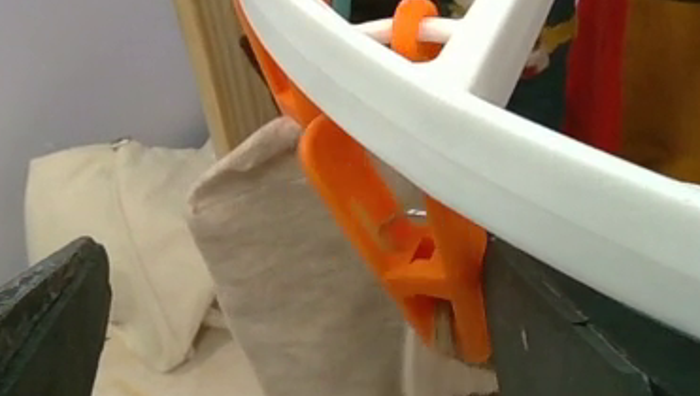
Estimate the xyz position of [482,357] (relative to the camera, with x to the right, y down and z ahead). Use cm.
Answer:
(2.5, 3.0, 15.8)

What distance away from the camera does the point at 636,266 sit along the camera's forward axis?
9.9cm

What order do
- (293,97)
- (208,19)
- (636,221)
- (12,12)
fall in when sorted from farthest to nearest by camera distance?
(12,12) → (208,19) → (293,97) → (636,221)

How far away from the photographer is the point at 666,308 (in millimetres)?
97

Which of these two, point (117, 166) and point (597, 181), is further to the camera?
point (117, 166)

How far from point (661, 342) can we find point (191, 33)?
0.984ft

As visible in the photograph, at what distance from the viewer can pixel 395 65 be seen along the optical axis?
0.400ft

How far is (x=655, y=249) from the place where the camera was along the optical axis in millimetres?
97

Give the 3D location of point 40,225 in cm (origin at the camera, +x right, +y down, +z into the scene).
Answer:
(-27.0, 2.3, 70.4)

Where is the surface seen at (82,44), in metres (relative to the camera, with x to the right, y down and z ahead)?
(-0.253, -0.145, 0.753)

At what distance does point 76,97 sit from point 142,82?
0.08m

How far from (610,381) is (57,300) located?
0.250 feet

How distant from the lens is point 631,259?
99 millimetres

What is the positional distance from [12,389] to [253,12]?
0.08m

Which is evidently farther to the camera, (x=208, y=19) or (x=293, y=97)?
(x=208, y=19)

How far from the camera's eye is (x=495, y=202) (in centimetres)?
11.2

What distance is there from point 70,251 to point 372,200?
0.05 meters

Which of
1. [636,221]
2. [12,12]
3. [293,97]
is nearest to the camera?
[636,221]

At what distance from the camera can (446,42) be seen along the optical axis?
0.14 metres

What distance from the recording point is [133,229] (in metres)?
0.67

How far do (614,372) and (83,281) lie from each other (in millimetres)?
82

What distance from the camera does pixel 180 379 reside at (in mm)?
683
